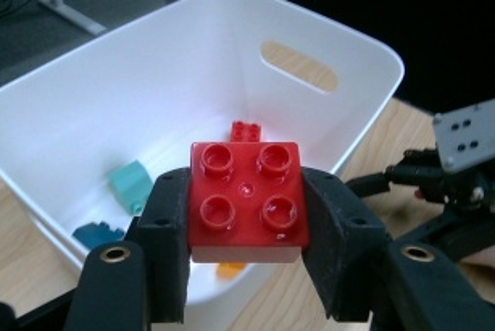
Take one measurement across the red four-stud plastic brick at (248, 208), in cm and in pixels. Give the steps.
True size ≈ 3.6 cm
Edges: (248, 142), (248, 260)
Apparent size = 260 - 142 = 118 px
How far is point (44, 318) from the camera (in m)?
0.064
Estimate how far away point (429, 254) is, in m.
0.068
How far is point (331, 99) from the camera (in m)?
0.321
